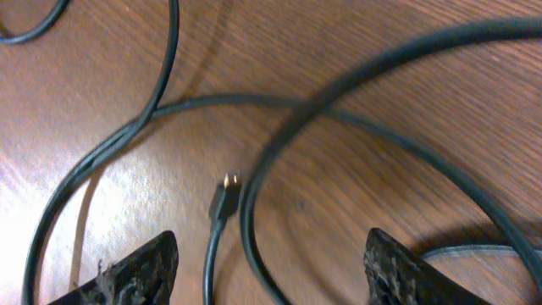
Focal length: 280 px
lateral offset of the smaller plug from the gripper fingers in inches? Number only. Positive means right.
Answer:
-1
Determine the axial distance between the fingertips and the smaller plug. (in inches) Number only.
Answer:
2
